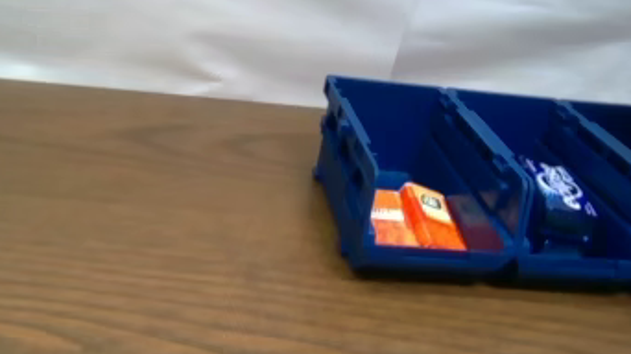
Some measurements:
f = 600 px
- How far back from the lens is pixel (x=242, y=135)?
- From the viewpoint of this photo, pixel (x=242, y=135) is 0.562 m away.
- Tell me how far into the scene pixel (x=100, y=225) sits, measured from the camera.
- The depth of pixel (x=100, y=225) is 0.399 m.
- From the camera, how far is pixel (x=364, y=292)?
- The distance from the camera to pixel (x=364, y=292) comes out to 0.399 m.
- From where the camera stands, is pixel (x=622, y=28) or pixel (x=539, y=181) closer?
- Of pixel (x=622, y=28) and pixel (x=539, y=181), the lower depth value goes to pixel (x=539, y=181).
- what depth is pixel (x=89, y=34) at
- Relative to the camera, pixel (x=89, y=34) sits at a depth of 0.540 m.
